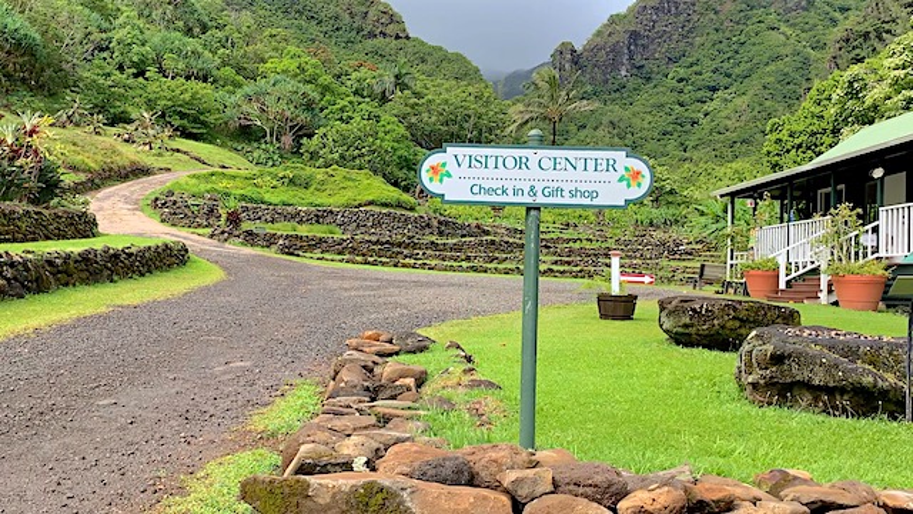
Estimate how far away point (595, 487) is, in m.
3.016
